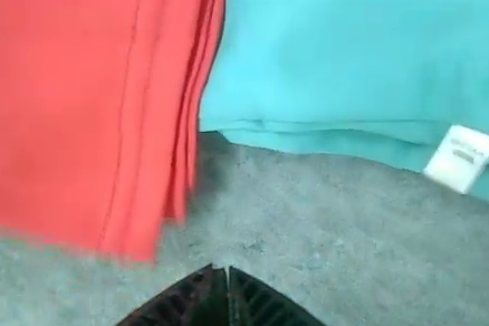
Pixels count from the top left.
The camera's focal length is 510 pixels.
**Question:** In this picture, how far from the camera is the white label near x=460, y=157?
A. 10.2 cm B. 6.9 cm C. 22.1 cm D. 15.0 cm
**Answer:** D. 15.0 cm

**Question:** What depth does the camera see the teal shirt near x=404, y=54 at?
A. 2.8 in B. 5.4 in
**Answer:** B. 5.4 in

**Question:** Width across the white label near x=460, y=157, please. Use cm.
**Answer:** 1.5 cm

